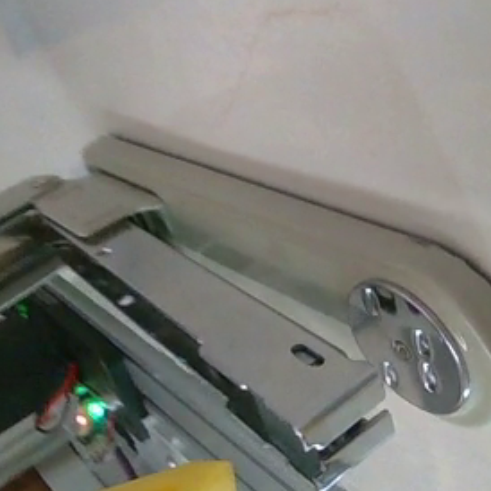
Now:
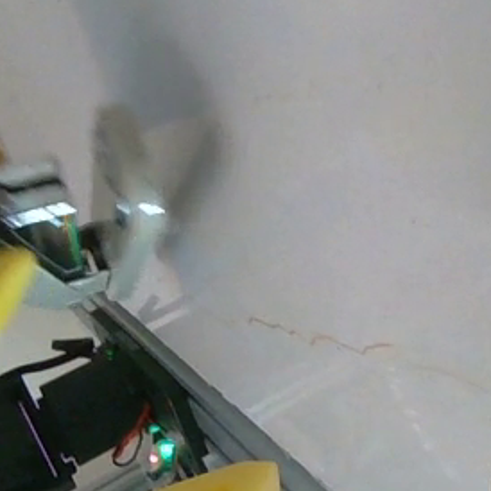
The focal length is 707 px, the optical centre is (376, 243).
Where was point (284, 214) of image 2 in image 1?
[294, 167]
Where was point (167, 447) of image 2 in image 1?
[97, 407]
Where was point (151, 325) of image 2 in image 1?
[73, 278]
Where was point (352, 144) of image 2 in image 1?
[435, 81]
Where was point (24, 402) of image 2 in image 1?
out of view
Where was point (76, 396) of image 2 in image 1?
out of view
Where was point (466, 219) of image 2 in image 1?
out of view
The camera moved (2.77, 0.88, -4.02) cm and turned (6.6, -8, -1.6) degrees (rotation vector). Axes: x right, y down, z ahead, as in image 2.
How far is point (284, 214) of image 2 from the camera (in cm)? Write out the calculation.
Match in image 1: (294, 167)
Lens distortion: small
With the camera's turn undone = (294, 167) rotated by (-6.6, 8, 1.6) degrees = (394, 248)
Parallax in x = 394 - 284 = 110 px
Pixels from centre = 394 - 376 = 18 px
Depth = (focal length * move right - pixels from centre * move ahead) / parallax = (707 * 2.77 - 18 * (-4.02)) / 110 = (1958.39 - (-72.36)) / 110 = 2030.75 / 110 = 18.5 cm
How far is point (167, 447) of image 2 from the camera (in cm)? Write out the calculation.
Match in image 1: (97, 407)
Lens distortion: small
With the camera's turn undone = (97, 407) rotated by (-6.6, 8, 1.6) degrees = (193, 480)
Parallax in y = 480 - 447 = 33 px
Pixels from centre = 480 - 243 = 237 px
Depth = (focal length * move down - pixels from centre * move ahead) / parallax = (707 * 0.88 - 237 * (-4.02)) / 33 = (622.16 - (-952.74)) / 33 = 1574.9 / 33 = 47.7 cm
